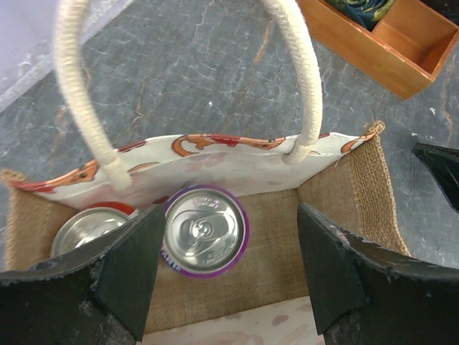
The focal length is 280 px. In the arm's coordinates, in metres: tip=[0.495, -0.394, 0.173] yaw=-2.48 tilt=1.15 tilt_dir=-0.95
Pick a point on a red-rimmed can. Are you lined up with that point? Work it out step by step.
Red-rimmed can: at (90, 228)
Where the gripper would land if lowered vertically: (225, 216)
Gap right in the image ≈ -0.084 m
Gap up in the image ≈ -0.008 m
Image right, in the arm's axes = (cos(yaw), sin(yaw)) = (cos(-2.48), sin(-2.48)) = (-0.789, -0.614)
Image up, in the arm's axes = (-sin(yaw), cos(yaw)) = (0.614, -0.789)
Move = gap right × image right + gap up × image up = -0.084 × (-0.789, -0.614) + (-0.008) × (0.614, -0.789) = (0.061, 0.058) m
Goal = tip + move = (0.495, -0.394) + (0.061, 0.058) = (0.556, -0.336) m
Length of the move = √(0.061² + 0.058²) = 0.084 m
Lined up (within 0.02 m)? 0.084 ≥ 0.02, so no
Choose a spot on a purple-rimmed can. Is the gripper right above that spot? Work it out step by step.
Purple-rimmed can: at (206, 230)
Where the gripper would land if lowered vertically: (225, 216)
Gap right in the image ≈ -0.012 m
Gap up in the image ≈ -0.009 m
Image right, in the arm's axes = (cos(yaw), sin(yaw)) = (cos(-2.48), sin(-2.48)) = (-0.789, -0.614)
Image up, in the arm's axes = (-sin(yaw), cos(yaw)) = (0.614, -0.789)
Move = gap right × image right + gap up × image up = -0.012 × (-0.789, -0.614) + (-0.009) × (0.614, -0.789) = (0.004, 0.014) m
Goal = tip + move = (0.495, -0.394) + (0.004, 0.014) = (0.499, -0.380) m
Length of the move = √(0.004² + 0.014²) = 0.015 m
Lined up (within 0.02 m)? 0.015 < 0.02, so yes
